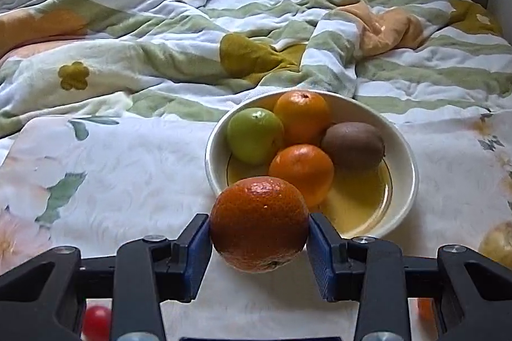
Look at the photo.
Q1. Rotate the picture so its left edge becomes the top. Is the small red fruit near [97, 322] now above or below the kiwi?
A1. above

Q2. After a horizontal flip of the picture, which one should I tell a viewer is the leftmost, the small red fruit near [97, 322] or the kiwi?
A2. the kiwi

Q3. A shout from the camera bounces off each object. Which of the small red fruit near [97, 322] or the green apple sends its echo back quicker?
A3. the small red fruit

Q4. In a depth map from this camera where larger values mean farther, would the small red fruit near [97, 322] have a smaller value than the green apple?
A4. yes

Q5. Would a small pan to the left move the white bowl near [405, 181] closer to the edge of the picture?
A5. yes

